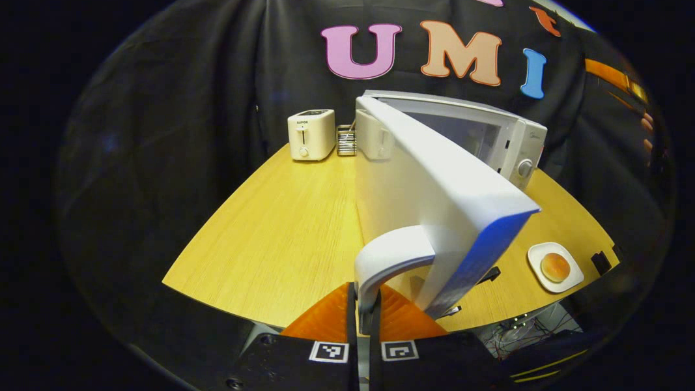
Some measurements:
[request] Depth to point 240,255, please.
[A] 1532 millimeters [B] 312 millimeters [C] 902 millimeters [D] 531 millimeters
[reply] B
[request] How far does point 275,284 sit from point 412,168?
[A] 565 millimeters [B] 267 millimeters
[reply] B
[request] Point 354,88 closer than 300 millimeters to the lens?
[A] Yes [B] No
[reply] B
